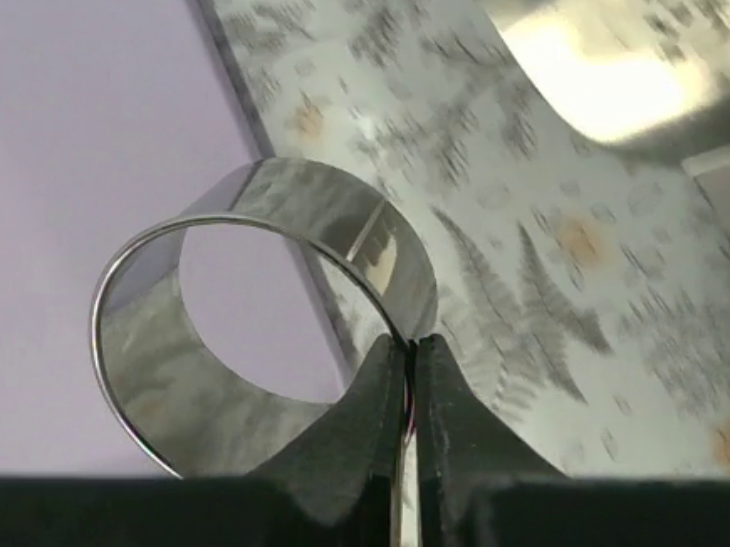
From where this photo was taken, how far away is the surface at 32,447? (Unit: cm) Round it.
The camera is 34 cm from the surface at 32,447.
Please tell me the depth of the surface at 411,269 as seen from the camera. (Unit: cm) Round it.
Close to 15 cm.
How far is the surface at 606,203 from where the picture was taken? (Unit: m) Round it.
Maybe 0.21 m.
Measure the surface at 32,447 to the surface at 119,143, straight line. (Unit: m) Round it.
0.16 m or so.
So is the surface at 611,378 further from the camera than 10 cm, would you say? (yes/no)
yes
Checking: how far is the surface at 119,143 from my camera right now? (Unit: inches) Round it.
That's 11 in.
